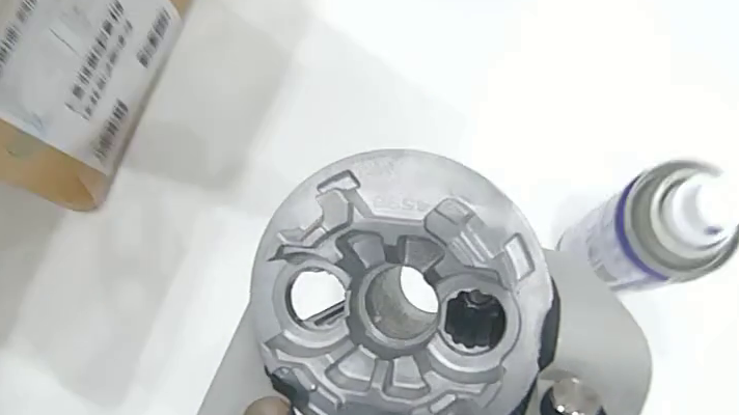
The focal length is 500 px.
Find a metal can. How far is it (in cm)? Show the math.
Position in the image: (671, 227)
Edges: (623, 188), (691, 278)
Apparent size = sqrt((691 - 623)^2 + (278 - 188)^2) = 113 px
True size ≈ 4.1 cm
Depth = focal length * true size / apparent size = 500 * 4.1 / 113 = 18.1 cm
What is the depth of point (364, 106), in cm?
28.1
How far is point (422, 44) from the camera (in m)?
0.284
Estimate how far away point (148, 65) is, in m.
0.276
